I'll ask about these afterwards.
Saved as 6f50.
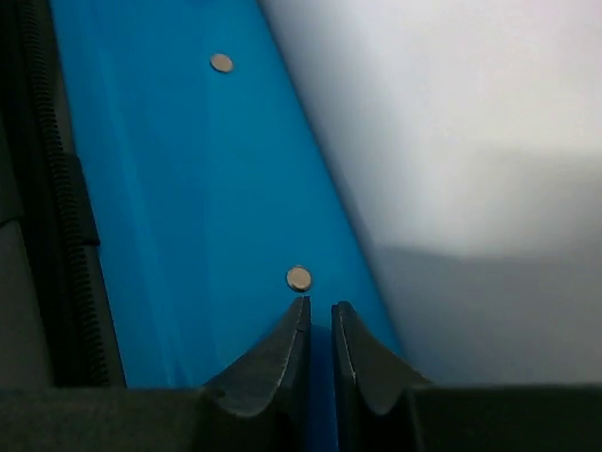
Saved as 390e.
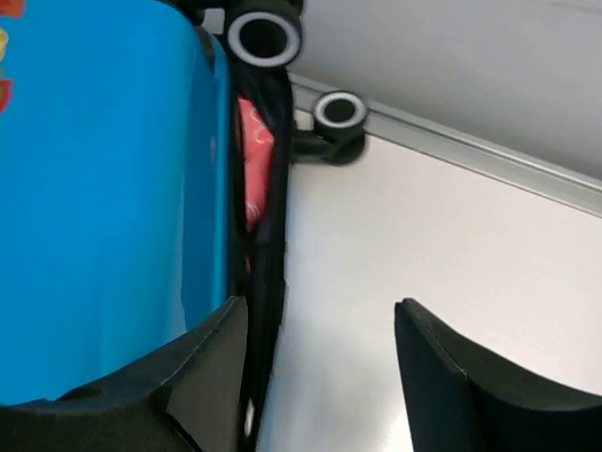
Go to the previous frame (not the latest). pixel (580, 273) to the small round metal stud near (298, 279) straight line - 7.9 cm
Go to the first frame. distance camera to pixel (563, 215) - 10.6 cm
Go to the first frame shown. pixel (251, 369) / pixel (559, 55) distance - 9.7 cm
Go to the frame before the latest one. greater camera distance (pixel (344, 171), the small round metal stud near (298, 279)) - pixel (344, 171)
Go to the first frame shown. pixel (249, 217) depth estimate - 14.9 cm
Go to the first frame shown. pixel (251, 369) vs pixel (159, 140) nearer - pixel (251, 369)
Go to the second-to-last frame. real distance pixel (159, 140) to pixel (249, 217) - 3.9 cm
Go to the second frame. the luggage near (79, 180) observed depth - 20.6 cm
